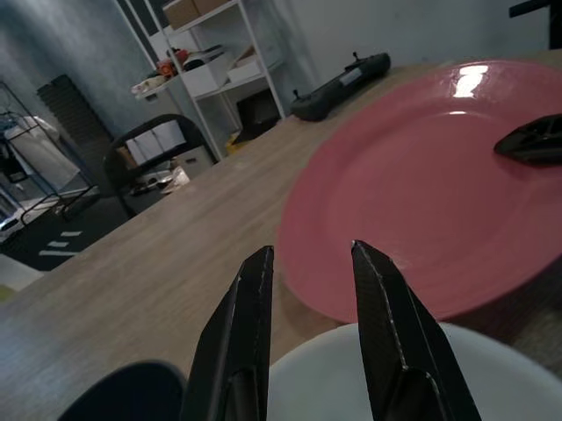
Which one is farther, camera-wise: the spot at pixel (538, 338) or the spot at pixel (306, 260)?
The spot at pixel (306, 260).

Which would the camera see as farther away: the black chair @ (144, 158) or the spot at pixel (453, 170)?
The black chair @ (144, 158).

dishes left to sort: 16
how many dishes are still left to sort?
16 dishes

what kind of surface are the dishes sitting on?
a wooden-looking tabletop

How far off is the spot at pixel (291, 328) from whoever took this picture?
~24.9 centimetres.

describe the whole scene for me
Two black gripper fingers reach in from the bottom edge over a white round dish, with a large glossy pink plate beyond it and a dark round object at lower left. A black elongated object lies past the plate, and another dark object is over the plate at the right edge. In the background are a white shelf with boxes, a black chair with papers on it and a grey wall.

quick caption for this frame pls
A tilted wrist-camera view shows two dark gripper fingers over a white round dish, with a large pink plate just behind it.

